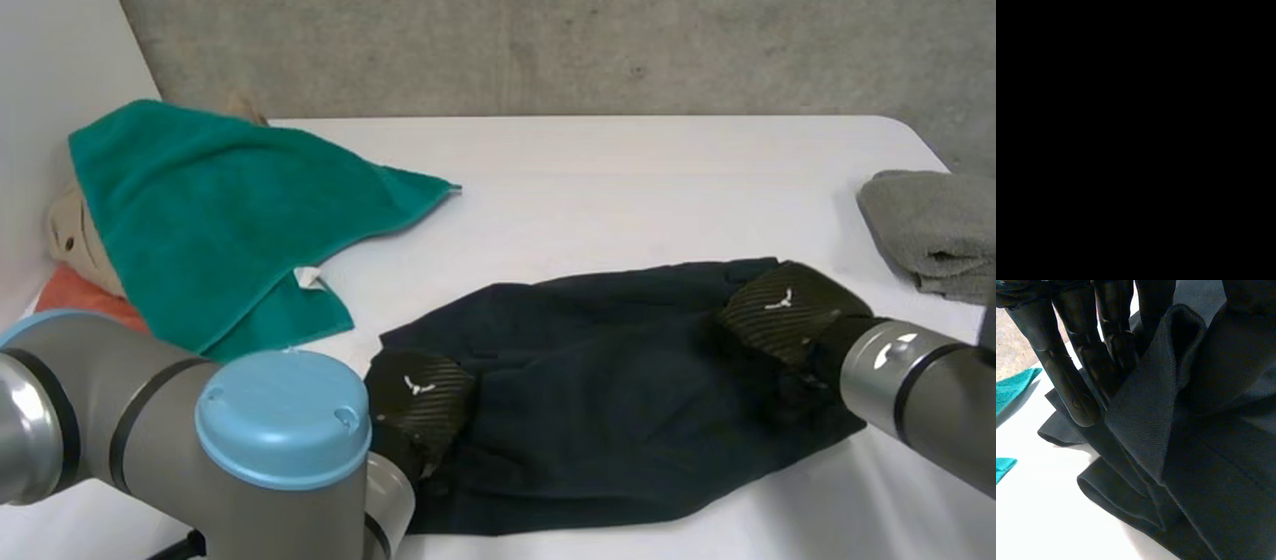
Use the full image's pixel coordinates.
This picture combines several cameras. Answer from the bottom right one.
camera to the spot at column 1011, row 527 distance pls
Give it in mm. No need to be exact.
Answer: Approximately 185 millimetres
Estimate the camera's range to the spot at column 1064, row 502. Give it in mm. No need to be exact.
Answer: Approximately 184 millimetres
How far back from the spot at column 1014, row 531 is the spot at column 1018, row 488 along the optical axis? Give it in mm. No need to be exact.
Answer: Approximately 39 millimetres
